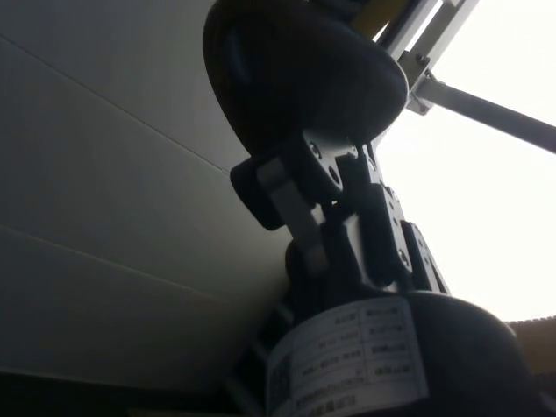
**How far into the scene is the point at [6, 98], counting from the camera?**
Looks like 1.23 meters.

**How far into the scene is the point at [222, 136], counting from the camera?**
Looks like 1.61 meters.

**How far into the scene is the point at [452, 177], counting from the camera?**
Looks like 1.58 meters.

**How far into the scene is the point at [182, 231], counting from the camera?**
Looks like 1.65 meters.

**How far into the scene is the point at [63, 17], counting from the camera?**
Looks like 1.24 meters.

**How far into the scene is the point at [201, 365], counting from the camera?**
Looks like 1.91 meters.

